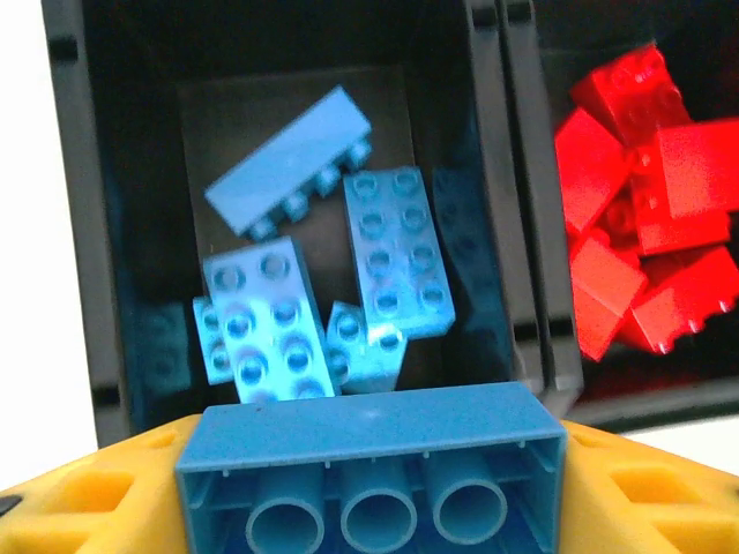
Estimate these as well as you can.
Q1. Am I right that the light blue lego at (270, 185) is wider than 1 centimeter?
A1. yes

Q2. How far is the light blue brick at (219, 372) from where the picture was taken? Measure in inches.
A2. 6.5 inches

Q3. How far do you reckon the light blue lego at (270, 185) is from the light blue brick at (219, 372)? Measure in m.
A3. 0.070 meters

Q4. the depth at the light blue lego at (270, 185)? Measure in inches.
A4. 6.4 inches

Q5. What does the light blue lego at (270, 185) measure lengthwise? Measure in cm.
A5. 6.2 centimeters

